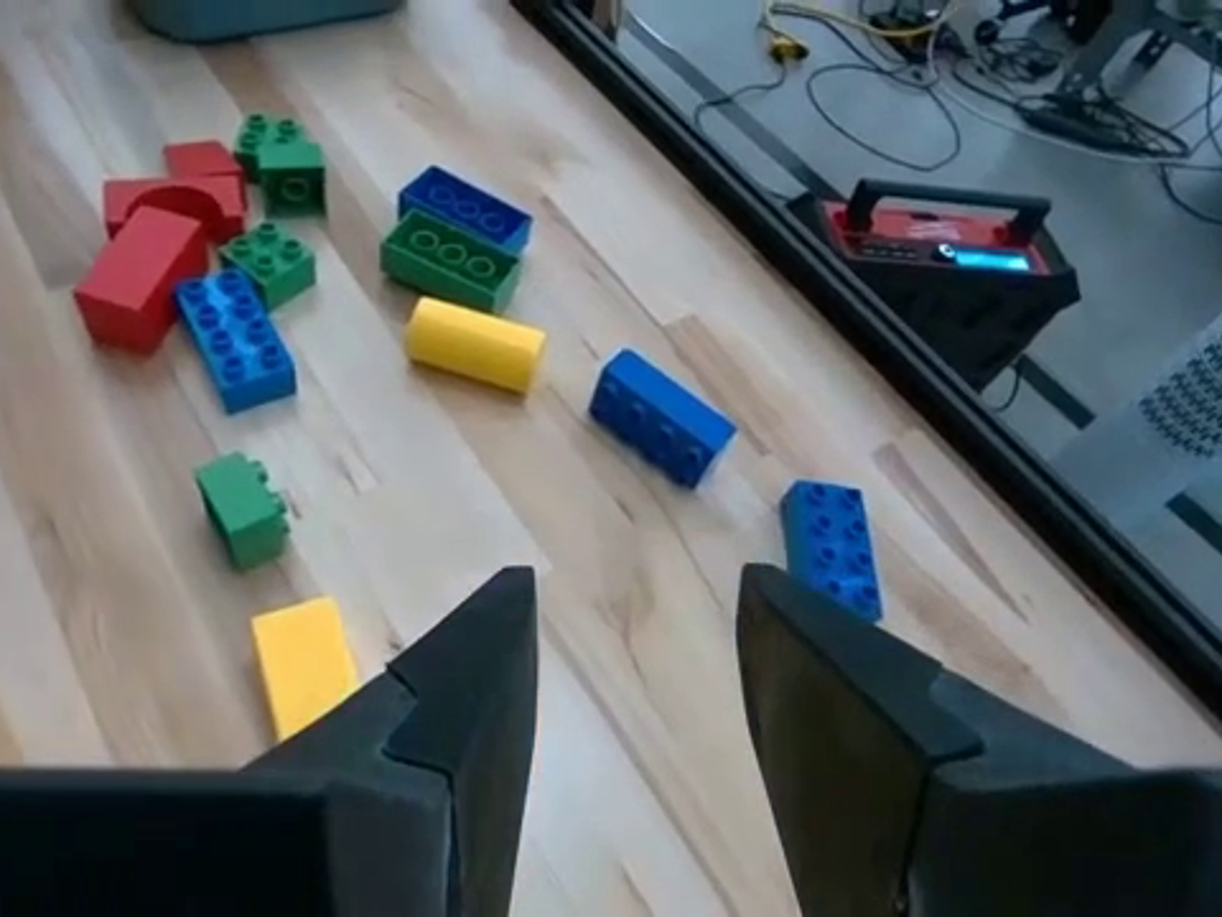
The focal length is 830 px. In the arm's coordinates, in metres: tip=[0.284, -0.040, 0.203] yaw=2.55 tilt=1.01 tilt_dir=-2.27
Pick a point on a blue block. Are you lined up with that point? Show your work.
Blue block: at (647, 408)
Going straight down, the gripper lands at: (484, 893)
Offset right in the picture ≈ 0.061 m
Offset up in the picture ≈ 0.191 m
Picture right, in the arm's axes = (cos(yaw), sin(yaw)) = (cos(2.55), sin(2.55)) = (-0.830, 0.558)
Picture up, in the arm's axes = (-sin(yaw), cos(yaw)) = (-0.558, -0.830)
Move = offset right * picture right + offset up * picture up = 0.061 * (-0.830, 0.558) + 0.191 * (-0.558, -0.830) = (-0.157, -0.124) m
Target = tip + move = (0.284, -0.040) + (-0.157, -0.124) = (0.127, -0.164) m
Length of the move = sqrt((-0.157)^2 + (-0.124)^2) = 0.200 m
Lined up (within 0.02 m)? 0.200 >= 0.02, so no
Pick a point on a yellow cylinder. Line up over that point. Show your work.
Yellow cylinder: at (467, 342)
Going straight down, the gripper lands at: (484, 893)
Offset right in the picture ≈ -0.021 m
Offset up in the picture ≈ 0.222 m
Picture right, in the arm's axes = (cos(yaw), sin(yaw)) = (cos(2.55), sin(2.55)) = (-0.830, 0.558)
Picture up, in the arm's axes = (-sin(yaw), cos(yaw)) = (-0.558, -0.830)
Move = offset right * picture right + offset up * picture up = -0.021 * (-0.830, 0.558) + 0.222 * (-0.558, -0.830) = (-0.106, -0.196) m
Target = tip + move = (0.284, -0.040) + (-0.106, -0.196) = (0.178, -0.236) m
Length of the move = sqrt((-0.106)^2 + (-0.196)^2) = 0.223 m
Lined up before moving (within 0.02 m)? 0.223 >= 0.02, so no
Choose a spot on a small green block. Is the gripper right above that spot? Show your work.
Small green block: at (268, 253)
Going straight down, the gripper lands at: (484, 893)
Offset right in the picture ≈ -0.119 m
Offset up in the picture ≈ 0.265 m
Picture right, in the arm's axes = (cos(yaw), sin(yaw)) = (cos(2.55), sin(2.55)) = (-0.830, 0.558)
Picture up, in the arm's axes = (-sin(yaw), cos(yaw)) = (-0.558, -0.830)
Move = offset right * picture right + offset up * picture up = -0.119 * (-0.830, 0.558) + 0.265 * (-0.558, -0.830) = (-0.049, -0.286) m
Target = tip + move = (0.284, -0.040) + (-0.049, -0.286) = (0.235, -0.326) m
Length of the move = sqrt((-0.049)^2 + (-0.286)^2) = 0.290 m
Lined up (within 0.02 m)? 0.290 >= 0.02, so no
